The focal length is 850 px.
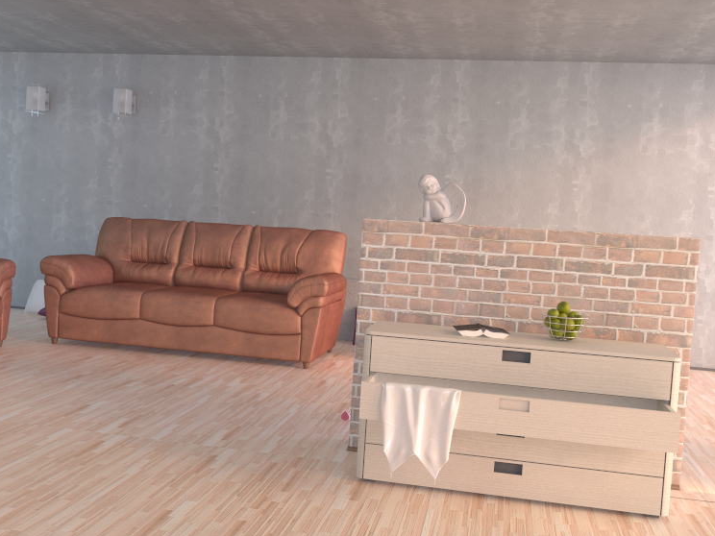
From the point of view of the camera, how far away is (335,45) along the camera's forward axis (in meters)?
6.98

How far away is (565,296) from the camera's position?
3.70 metres

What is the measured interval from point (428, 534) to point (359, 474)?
567mm

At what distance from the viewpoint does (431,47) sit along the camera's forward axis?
6880mm

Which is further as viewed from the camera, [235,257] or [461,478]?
[235,257]

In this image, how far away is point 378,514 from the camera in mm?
3066

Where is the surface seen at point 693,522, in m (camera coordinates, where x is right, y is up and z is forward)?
(1.25, -0.95, 3.25)

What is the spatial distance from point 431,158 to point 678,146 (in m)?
2.00

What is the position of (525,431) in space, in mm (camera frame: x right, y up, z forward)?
(599, -587, 3093)

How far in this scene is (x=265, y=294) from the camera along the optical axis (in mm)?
6339

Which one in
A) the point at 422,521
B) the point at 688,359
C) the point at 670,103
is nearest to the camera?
the point at 422,521

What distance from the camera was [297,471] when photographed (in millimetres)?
3512

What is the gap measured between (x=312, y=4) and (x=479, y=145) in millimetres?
2246

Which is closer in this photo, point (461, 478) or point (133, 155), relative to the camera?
point (461, 478)

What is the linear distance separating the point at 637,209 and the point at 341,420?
3.81 meters

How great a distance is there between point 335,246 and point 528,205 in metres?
1.79

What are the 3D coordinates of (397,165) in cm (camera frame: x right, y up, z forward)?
(35, 89, 745)

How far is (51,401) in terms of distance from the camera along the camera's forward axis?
4420 millimetres

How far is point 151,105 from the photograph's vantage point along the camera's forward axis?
307 inches

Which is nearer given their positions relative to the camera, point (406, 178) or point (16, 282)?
point (406, 178)

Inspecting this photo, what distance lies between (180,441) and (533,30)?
395cm

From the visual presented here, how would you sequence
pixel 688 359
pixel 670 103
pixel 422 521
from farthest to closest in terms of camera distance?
pixel 670 103, pixel 688 359, pixel 422 521

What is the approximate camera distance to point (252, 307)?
5.91m
